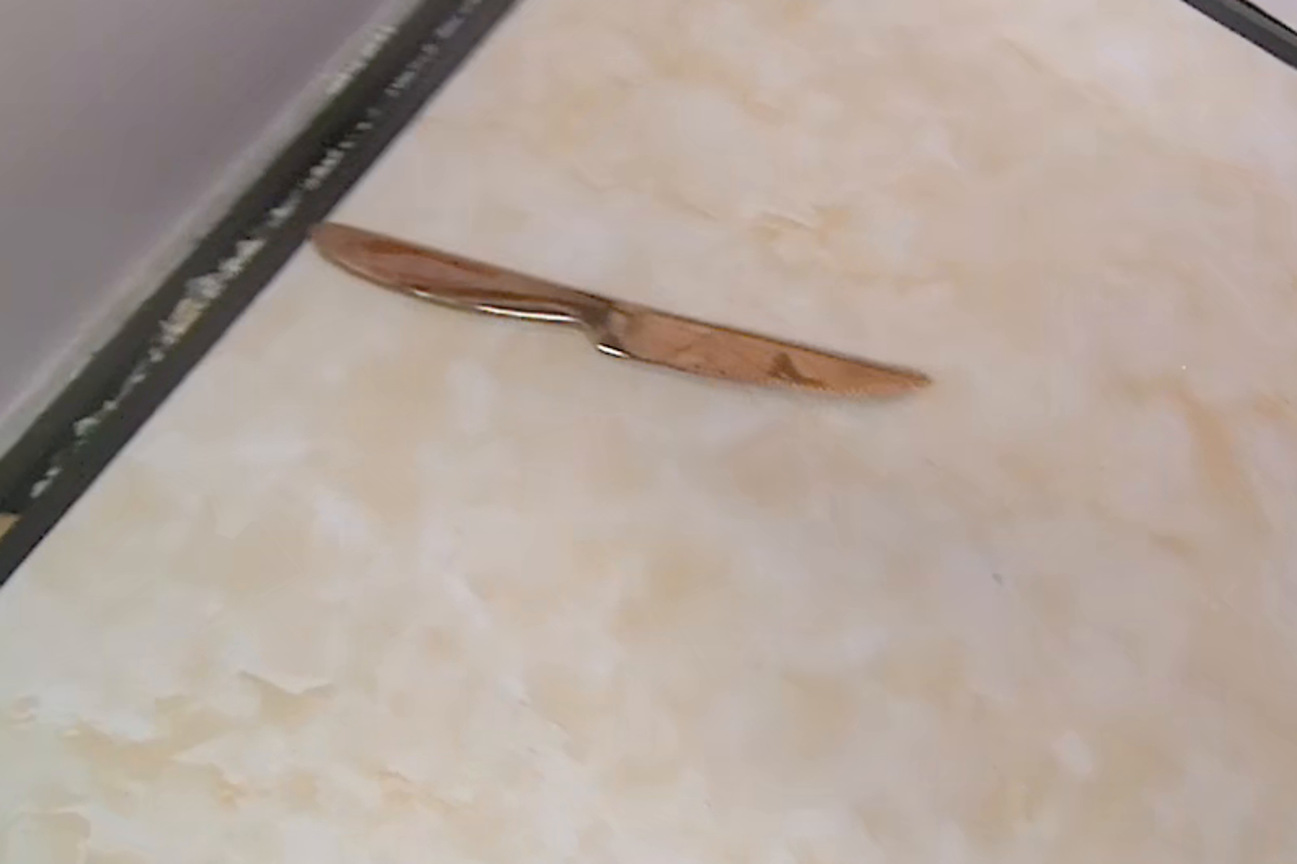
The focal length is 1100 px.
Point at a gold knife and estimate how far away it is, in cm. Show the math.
Pixel: (657, 337)
Edges: (315, 248), (891, 396)
Size in the image = √((891 − 315)² + (396 − 248)²) = 595 px
Real size ≈ 20.4 cm
Depth = focal length × real size / size in the image = 1100 × 20.4 / 595 = 37.7 cm
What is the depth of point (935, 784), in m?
0.349
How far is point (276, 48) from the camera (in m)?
0.423
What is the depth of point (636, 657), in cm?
34.7
